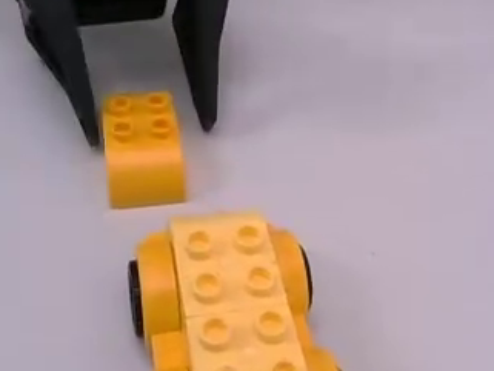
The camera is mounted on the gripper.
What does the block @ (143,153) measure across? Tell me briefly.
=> 0.031 meters, roughly.
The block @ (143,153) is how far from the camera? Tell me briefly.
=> The camera is 0.243 meters from the block @ (143,153).
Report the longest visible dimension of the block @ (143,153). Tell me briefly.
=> Around 0.049 meters, longest side.
